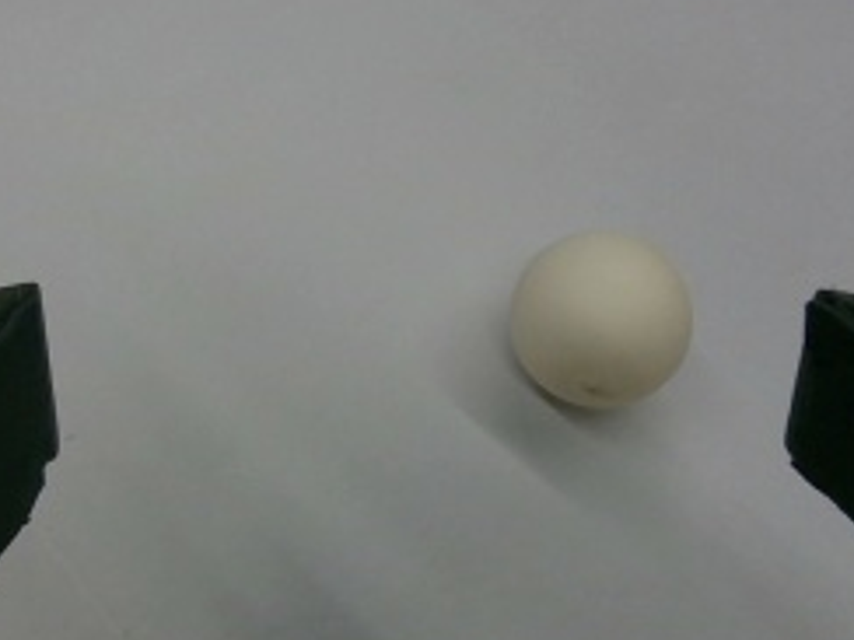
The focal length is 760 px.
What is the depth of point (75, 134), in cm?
21.3
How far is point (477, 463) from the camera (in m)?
0.171
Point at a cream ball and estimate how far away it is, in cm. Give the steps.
Position in the image: (600, 320)
Edges: (509, 321), (691, 321)
Apparent span = 691 − 509 = 182 px
True span ≈ 3.9 cm
Depth = focal length × true span ÷ apparent span = 760 × 3.9 ÷ 182 = 16.3 cm
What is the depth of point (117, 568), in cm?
14.8
